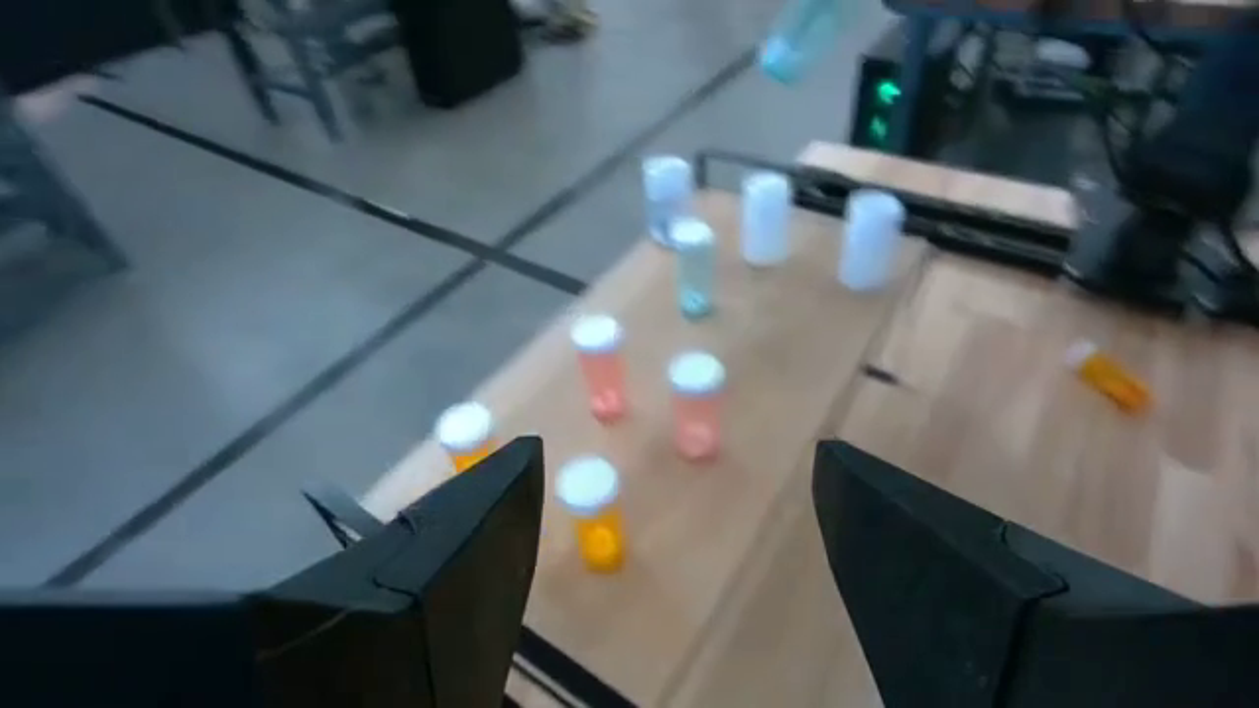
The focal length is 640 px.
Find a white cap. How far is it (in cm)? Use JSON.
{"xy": [587, 484], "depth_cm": 27.6}
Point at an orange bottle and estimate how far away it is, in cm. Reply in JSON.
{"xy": [1090, 362], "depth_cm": 54.9}
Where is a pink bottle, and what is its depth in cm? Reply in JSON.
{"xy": [597, 331], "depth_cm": 34.7}
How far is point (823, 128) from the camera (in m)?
2.816
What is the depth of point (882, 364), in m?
0.593
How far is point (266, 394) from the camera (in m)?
1.901
